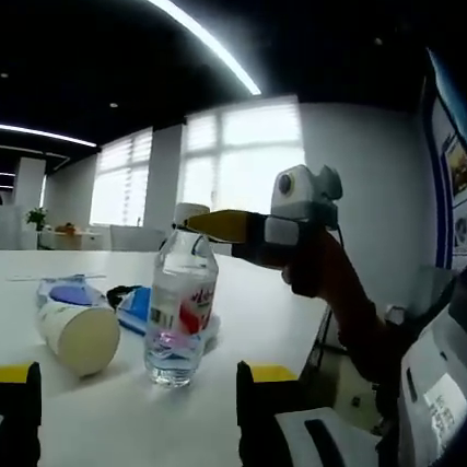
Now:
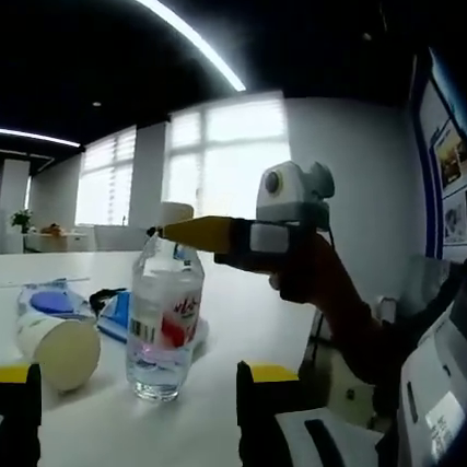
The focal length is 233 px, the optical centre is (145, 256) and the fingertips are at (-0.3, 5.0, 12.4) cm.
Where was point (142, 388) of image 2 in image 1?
[158, 373]
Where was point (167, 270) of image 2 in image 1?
[185, 265]
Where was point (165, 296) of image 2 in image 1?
[183, 287]
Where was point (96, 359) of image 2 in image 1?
[115, 347]
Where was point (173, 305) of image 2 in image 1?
[190, 294]
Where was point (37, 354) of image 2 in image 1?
[62, 339]
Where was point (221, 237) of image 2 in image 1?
[238, 229]
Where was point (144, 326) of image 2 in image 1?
[164, 314]
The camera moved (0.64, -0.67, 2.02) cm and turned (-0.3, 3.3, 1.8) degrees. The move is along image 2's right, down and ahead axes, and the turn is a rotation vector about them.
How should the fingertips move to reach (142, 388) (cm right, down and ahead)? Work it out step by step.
Match in image 1: (158, 373)
Lens distortion: too large to triangulate
Depth by eye ≈ 19.0 cm
Right of the camera ≈ -0.3 cm
Down from the camera ≈ 12.2 cm
Offset = (right, down, depth) - fingertips = (-0.3, 12.2, 19.0) - (-0.3, 5.0, 12.4) = (0.0, 7.2, 6.6) cm
Between the fingers? no
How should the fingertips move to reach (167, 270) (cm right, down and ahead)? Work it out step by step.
Match in image 1: (185, 265)
Lens distortion: small
Corrected for the turn = (185, 265) rotated by (0.3, -3.3, -1.8) degrees = (172, 263)
Shift in y = 263 - 270 = -7 px, too small to triangulate
Depth by eye ≈ 17.8 cm
Right of the camera = (x - centre x) * depth / focal length = (167 - 145) * 17.8 / 233 = 1.7 cm
Down from the camera = (y - centre y) * depth / focal length = (270 - 256) * 17.8 / 233 = 1.1 cm
Offset = (right, down, depth) - fingertips = (1.7, 1.1, 17.8) - (-0.3, 5.0, 12.4) = (2.0, -3.9, 5.4) cm
Between the fingers? no
